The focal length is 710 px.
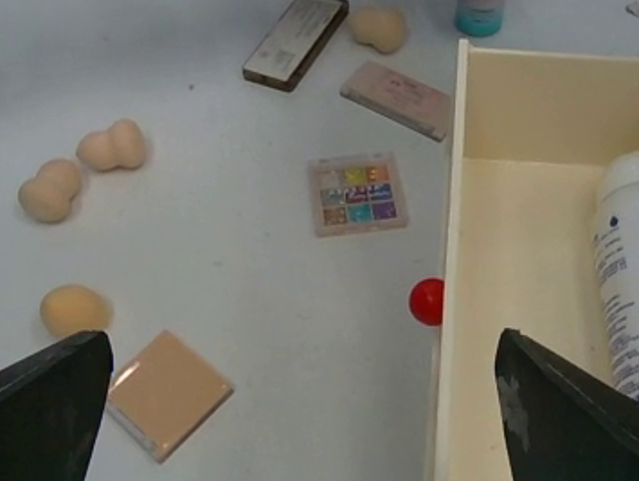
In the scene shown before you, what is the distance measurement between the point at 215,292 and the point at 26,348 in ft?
0.459

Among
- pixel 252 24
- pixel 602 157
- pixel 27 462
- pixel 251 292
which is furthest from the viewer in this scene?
pixel 252 24

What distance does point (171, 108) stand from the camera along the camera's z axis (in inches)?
25.23

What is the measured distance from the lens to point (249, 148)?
1.990 ft

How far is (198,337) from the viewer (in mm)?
503

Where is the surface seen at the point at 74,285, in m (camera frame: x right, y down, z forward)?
(-0.175, 0.032, 0.505)

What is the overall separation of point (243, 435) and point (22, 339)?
0.182 m

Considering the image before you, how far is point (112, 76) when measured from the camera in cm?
67.0

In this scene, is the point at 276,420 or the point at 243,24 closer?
the point at 276,420

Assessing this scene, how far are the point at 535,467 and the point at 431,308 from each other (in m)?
0.151

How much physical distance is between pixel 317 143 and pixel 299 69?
0.086 m

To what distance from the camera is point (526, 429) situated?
0.128 m

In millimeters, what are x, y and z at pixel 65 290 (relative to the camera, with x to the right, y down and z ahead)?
(-178, 36, 496)

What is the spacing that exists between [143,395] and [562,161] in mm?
304

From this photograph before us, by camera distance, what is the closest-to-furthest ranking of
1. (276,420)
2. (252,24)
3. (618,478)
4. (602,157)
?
(618,478)
(602,157)
(276,420)
(252,24)

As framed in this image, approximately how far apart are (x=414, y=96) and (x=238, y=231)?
199 mm

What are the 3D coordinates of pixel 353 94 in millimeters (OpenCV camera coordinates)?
(30, -128, 630)

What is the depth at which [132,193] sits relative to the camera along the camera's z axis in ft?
1.919

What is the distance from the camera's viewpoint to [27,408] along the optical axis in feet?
0.365

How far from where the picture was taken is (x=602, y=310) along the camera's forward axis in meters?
0.307

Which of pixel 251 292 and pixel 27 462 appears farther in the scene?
pixel 251 292

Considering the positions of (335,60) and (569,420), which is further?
(335,60)

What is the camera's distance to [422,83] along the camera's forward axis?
63.2cm
